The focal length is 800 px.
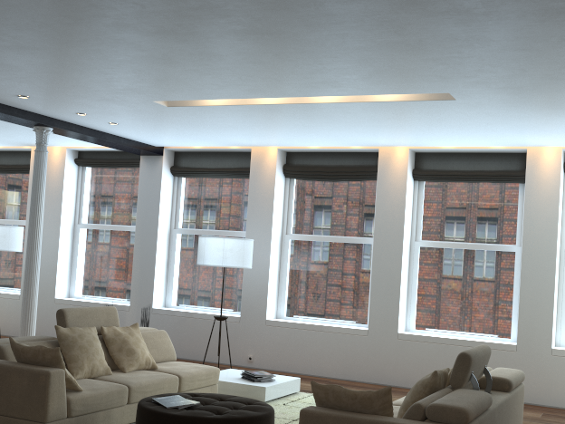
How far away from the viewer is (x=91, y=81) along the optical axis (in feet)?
24.0

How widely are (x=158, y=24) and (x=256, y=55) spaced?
0.90 m

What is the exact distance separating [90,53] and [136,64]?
421 mm

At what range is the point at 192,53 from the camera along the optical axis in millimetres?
6046

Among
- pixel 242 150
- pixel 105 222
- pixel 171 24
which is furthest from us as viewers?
pixel 105 222

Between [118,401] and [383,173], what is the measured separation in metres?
5.06

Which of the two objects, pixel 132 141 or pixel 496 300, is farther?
pixel 132 141

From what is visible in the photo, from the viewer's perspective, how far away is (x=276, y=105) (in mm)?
7884

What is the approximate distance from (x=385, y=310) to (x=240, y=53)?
16.7 ft

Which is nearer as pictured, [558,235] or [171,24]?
[171,24]

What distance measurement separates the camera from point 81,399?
19.9ft

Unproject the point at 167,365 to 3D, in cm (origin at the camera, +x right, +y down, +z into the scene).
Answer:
(-113, 150, 783)

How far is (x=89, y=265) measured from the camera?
41.1 feet

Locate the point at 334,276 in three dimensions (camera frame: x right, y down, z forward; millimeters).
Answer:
(703, 874, 10817)

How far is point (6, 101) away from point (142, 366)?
3332 mm

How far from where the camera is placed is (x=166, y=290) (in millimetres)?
11897

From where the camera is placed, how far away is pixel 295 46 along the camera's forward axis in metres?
5.68

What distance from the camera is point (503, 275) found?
9.89 metres

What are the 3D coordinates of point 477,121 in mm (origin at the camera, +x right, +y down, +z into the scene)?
(1950, -899, 8046)

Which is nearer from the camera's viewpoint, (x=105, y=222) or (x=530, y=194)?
(x=530, y=194)

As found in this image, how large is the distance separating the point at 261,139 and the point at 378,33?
5006mm

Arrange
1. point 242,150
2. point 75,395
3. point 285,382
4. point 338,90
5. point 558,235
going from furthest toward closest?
point 242,150 → point 558,235 → point 285,382 → point 338,90 → point 75,395

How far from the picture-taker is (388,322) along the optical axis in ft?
33.2
